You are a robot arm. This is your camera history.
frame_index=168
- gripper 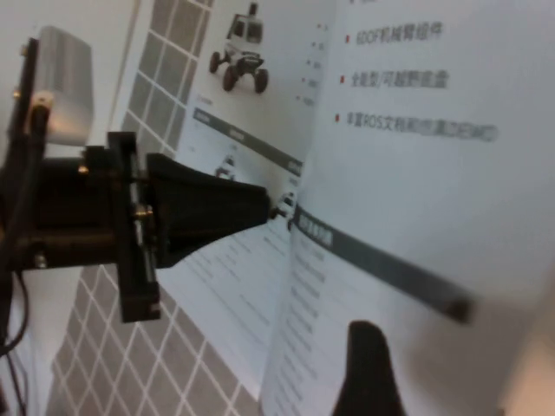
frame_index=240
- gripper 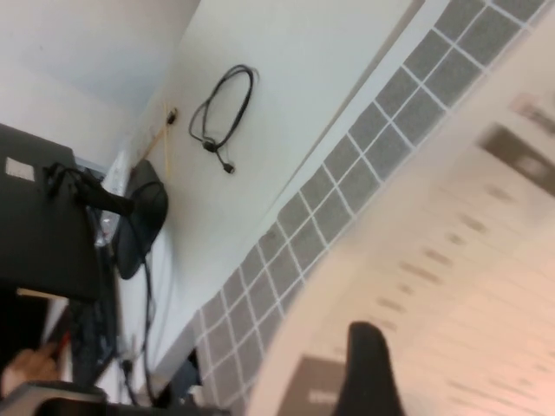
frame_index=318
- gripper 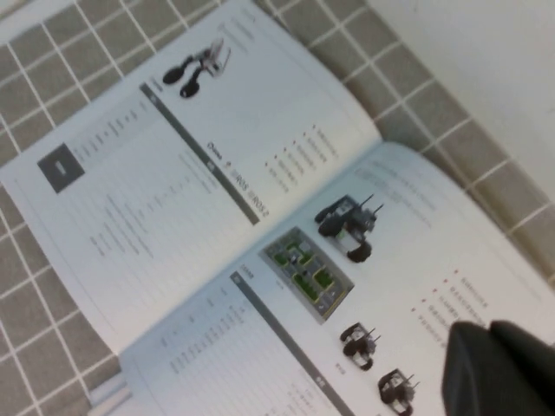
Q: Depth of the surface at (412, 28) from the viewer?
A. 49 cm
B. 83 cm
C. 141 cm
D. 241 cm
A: A.
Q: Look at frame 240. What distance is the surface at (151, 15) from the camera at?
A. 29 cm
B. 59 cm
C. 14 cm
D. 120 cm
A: D.
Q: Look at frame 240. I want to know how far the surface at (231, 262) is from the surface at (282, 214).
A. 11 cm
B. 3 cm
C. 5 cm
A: A.
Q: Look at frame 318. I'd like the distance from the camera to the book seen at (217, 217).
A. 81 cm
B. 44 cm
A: B.
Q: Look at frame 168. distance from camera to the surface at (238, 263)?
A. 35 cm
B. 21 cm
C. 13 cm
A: A.
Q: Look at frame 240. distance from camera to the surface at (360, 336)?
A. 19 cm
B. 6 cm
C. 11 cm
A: C.
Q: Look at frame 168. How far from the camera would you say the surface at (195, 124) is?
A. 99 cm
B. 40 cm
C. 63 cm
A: B.
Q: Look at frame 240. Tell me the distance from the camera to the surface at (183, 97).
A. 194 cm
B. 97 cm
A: B.
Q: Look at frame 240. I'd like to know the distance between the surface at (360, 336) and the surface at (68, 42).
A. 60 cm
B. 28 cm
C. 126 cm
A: C.
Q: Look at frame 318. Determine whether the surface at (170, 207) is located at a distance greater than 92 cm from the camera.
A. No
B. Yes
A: A.
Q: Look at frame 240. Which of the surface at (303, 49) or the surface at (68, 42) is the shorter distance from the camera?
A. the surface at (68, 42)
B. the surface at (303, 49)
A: B.
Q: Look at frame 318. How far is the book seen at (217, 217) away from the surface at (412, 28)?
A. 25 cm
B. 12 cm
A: A.
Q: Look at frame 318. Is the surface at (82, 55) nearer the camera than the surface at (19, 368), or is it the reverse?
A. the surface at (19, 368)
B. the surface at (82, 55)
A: A.
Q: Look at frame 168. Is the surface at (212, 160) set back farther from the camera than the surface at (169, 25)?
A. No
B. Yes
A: A.
